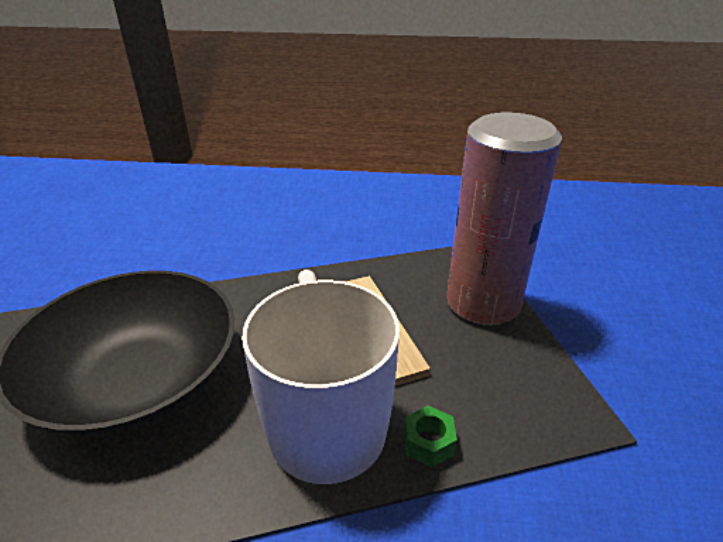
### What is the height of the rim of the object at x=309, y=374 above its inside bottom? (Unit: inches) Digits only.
3.0

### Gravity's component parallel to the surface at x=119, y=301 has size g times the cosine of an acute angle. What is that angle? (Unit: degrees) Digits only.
38

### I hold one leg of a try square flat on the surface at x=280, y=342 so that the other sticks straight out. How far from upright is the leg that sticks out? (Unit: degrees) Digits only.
88

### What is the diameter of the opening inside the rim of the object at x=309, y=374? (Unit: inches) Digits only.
2.7

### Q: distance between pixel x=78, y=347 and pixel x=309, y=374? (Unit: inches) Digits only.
6.0

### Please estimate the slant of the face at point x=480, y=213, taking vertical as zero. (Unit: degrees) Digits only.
0

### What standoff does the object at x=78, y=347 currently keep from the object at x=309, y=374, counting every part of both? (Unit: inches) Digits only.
1.1

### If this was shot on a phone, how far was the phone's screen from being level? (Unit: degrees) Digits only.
53

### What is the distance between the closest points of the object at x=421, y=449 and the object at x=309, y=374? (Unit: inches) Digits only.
0.3

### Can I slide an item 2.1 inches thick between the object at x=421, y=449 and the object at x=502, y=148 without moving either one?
Yes

